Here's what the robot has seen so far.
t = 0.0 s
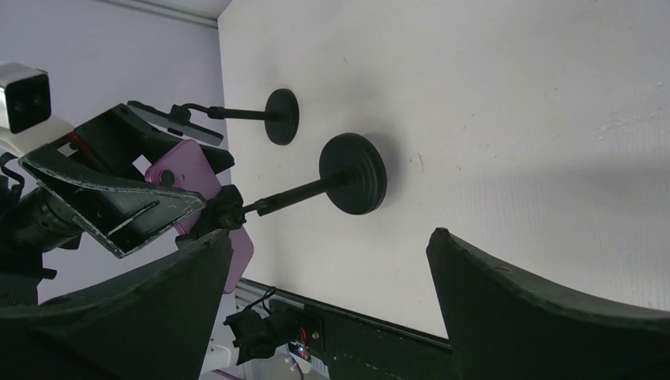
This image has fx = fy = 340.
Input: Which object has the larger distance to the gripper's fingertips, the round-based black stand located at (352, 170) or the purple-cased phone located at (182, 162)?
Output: The round-based black stand
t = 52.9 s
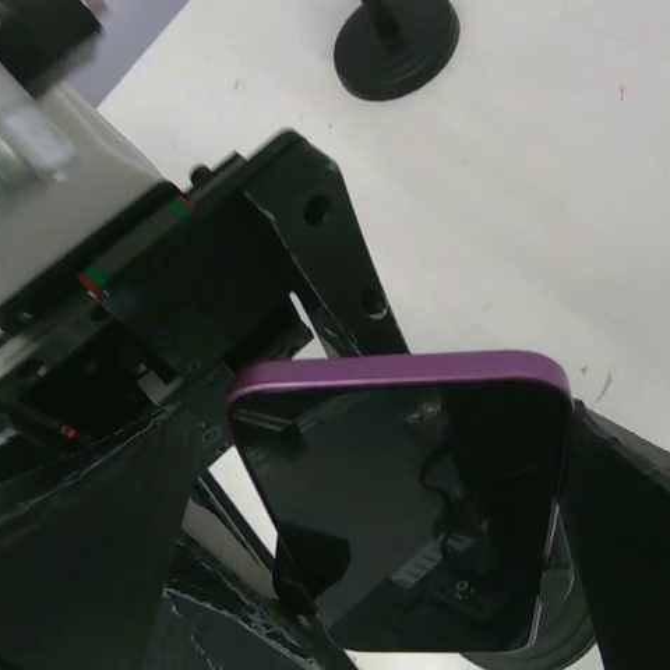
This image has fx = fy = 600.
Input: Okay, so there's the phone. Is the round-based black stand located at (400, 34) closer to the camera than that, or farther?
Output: Farther
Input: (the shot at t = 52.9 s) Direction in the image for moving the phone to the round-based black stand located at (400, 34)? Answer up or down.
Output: Up
